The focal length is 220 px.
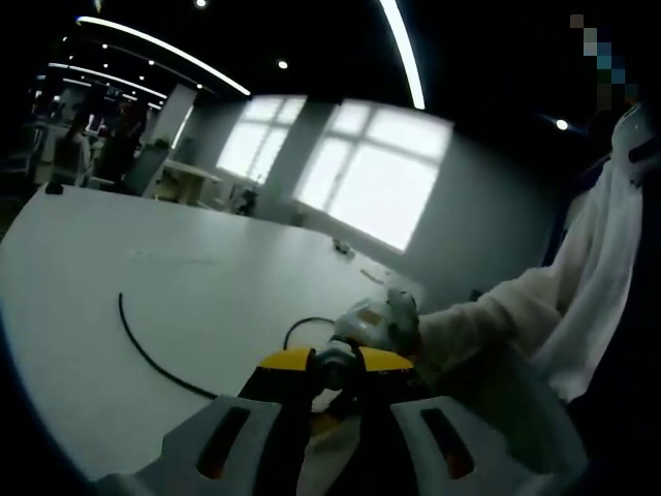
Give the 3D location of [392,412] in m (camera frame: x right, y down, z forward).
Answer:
(0.018, 0.050, 0.052)

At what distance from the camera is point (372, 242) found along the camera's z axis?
101.45 inches

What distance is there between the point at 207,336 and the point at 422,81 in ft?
9.794

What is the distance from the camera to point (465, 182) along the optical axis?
2104 mm

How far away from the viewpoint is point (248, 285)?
55.6cm

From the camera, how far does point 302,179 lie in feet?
9.816

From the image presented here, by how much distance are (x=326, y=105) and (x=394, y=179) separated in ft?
5.402

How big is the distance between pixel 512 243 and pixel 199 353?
2.724 metres

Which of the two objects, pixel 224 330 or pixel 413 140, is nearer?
pixel 224 330

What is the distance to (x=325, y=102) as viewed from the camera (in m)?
2.863

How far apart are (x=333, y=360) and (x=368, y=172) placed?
2.750m

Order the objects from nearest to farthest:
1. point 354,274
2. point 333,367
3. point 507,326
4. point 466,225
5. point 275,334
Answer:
point 333,367
point 507,326
point 275,334
point 354,274
point 466,225

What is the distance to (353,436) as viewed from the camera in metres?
0.237

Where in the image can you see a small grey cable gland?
(337, 362)

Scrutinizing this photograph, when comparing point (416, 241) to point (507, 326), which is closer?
point (507, 326)

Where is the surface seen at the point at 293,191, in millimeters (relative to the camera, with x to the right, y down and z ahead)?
(-577, -830, 3036)

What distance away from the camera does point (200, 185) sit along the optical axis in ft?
9.110

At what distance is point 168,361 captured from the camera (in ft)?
0.703
